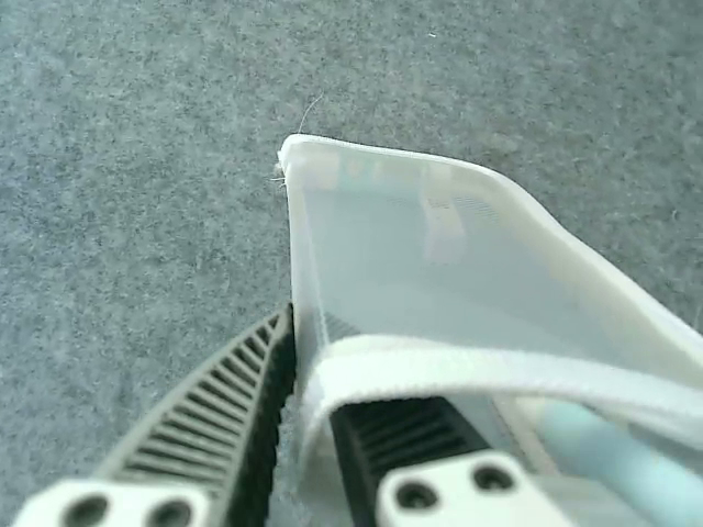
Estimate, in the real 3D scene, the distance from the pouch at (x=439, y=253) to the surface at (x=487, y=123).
3.1 in
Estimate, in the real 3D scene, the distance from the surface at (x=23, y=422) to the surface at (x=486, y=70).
11.5 in
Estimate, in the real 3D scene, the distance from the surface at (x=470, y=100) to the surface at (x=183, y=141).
6.1 in
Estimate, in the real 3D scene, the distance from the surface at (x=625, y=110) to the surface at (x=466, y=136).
3.6 in
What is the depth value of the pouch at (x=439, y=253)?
9.8 in
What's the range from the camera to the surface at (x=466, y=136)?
10.5 in
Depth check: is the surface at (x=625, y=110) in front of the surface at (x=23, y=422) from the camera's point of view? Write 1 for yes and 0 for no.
0
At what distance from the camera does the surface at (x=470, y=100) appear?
10.6 in
